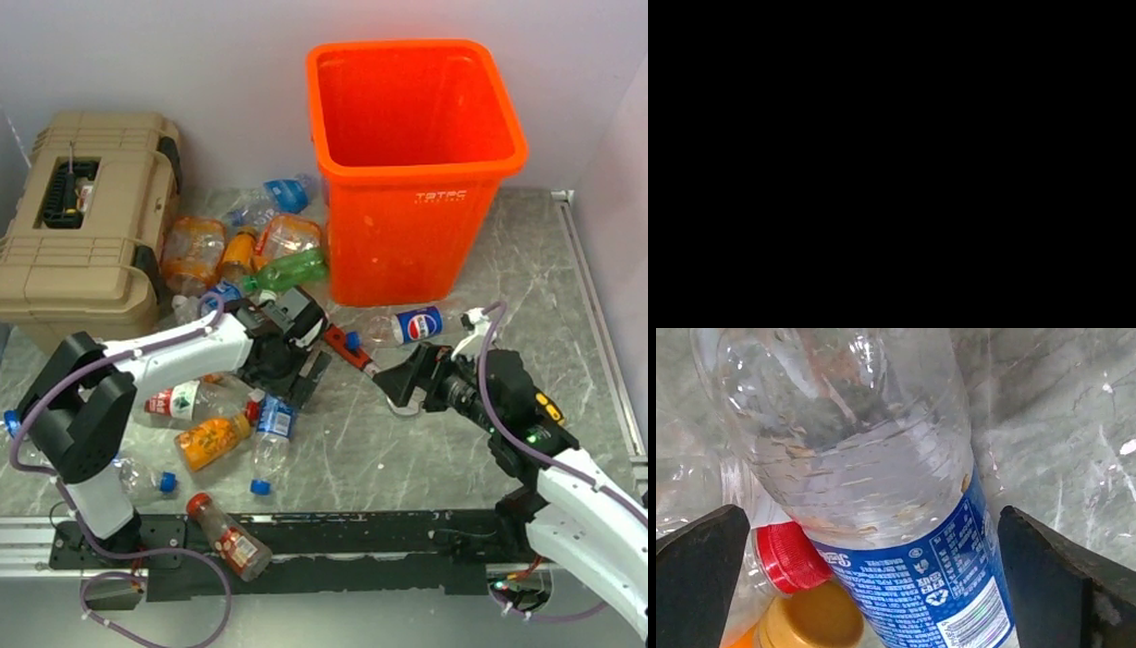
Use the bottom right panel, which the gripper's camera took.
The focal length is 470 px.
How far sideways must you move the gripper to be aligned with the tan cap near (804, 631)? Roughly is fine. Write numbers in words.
Three centimetres left
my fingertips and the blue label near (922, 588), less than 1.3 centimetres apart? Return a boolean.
False
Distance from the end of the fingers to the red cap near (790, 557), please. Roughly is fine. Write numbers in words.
Four centimetres
